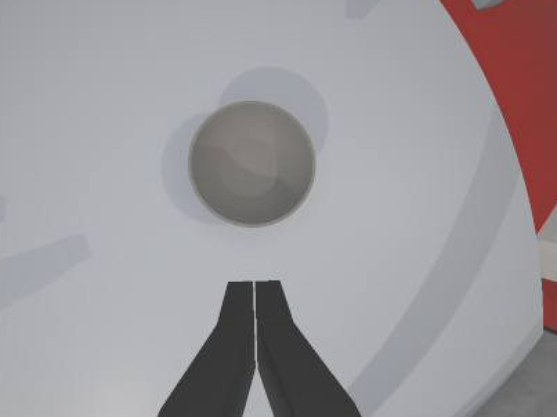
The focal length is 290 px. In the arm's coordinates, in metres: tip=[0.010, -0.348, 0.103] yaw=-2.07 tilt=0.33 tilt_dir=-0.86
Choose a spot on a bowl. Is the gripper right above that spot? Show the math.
Bowl: at (252, 163)
Where the gripper would land: (230, 237)
Offset right in the image ≈ 0.023 m
Offset up in the image ≈ 0.073 m
Image right, in the arm's axes = (cos(yaw), sin(yaw)) = (cos(-2.07), sin(-2.07)) = (-0.479, -0.878)
Image up, in the arm's axes = (-sin(yaw), cos(yaw)) = (0.878, -0.479)
Move = offset right · image right + offset up · image up = 0.023 · (-0.479, -0.878) + 0.073 · (0.878, -0.479) = (0.053, -0.055) m
New position = tip + move = (0.010, -0.348) + (0.053, -0.055) = (0.063, -0.403) m
Distance to move = √(0.053² + (-0.055)²) = 0.076 m
Lined up (within 0.02 m)? 0.076 ≥ 0.02, so no
